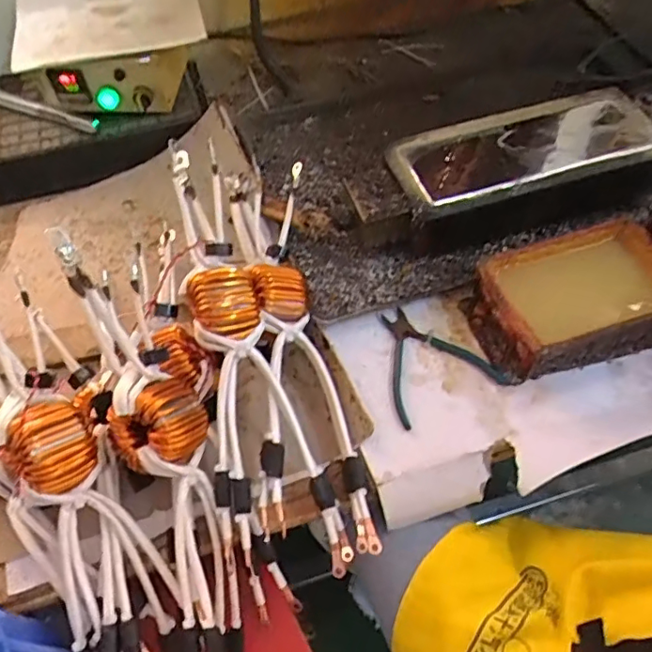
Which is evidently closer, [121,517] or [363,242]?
[121,517]

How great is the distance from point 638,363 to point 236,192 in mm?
518

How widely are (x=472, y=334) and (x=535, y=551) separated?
0.773 ft

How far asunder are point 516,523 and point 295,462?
24.9 cm

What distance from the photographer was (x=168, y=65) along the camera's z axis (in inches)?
30.50

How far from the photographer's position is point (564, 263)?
66.3 cm

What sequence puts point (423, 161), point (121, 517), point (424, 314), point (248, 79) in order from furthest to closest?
point (248, 79) → point (423, 161) → point (424, 314) → point (121, 517)

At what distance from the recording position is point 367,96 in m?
0.955

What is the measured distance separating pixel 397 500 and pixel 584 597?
0.600 feet

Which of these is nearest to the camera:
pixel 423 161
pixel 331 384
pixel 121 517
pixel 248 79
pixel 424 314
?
pixel 121 517

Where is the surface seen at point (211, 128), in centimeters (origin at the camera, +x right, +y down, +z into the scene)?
(-15.7, -27.2, 77.0)

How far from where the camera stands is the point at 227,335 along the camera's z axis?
0.552m

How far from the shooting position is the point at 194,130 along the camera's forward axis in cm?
79.1

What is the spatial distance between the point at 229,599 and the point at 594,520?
1.175 metres

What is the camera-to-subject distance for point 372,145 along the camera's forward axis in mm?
829

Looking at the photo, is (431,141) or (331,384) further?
(431,141)

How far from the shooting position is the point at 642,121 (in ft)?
2.344

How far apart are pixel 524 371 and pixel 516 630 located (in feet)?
0.815

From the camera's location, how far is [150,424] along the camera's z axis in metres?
0.485

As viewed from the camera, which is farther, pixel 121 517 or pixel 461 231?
pixel 461 231

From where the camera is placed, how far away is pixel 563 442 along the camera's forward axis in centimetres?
55.9

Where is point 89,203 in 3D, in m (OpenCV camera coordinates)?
(-0.337, -0.175, 0.799)

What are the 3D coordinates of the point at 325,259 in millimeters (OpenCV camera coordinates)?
(-1, -85, 721)
